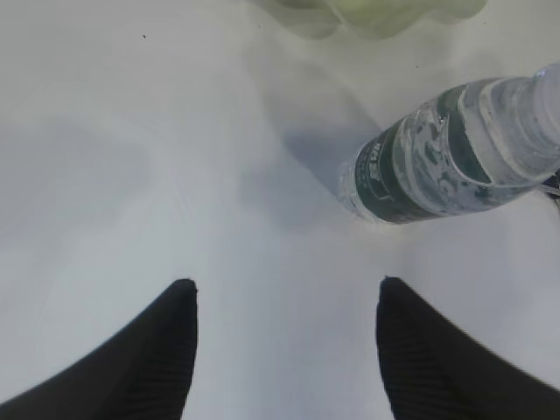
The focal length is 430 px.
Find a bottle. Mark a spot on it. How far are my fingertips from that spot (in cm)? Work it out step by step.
Where the fingertips would meet: pixel (288, 309), depth: about 12.0 cm
Bottle: pixel (479, 144), depth: about 17.0 cm
Ahead = object depth - fingertip depth = 17.0 - 12.0 = 5.0 cm
Right of the fingertips: about 7.6 cm
Down from the fingertips: about -5.2 cm
Total distance = sqrt(ahead^2 + right^2 + down^2) = sqrt(5.0^2 + 7.6^2 + (-5.2)^2) = 10.5 cm
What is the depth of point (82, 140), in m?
0.269
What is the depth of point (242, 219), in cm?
28.2
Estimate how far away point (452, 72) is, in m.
0.330
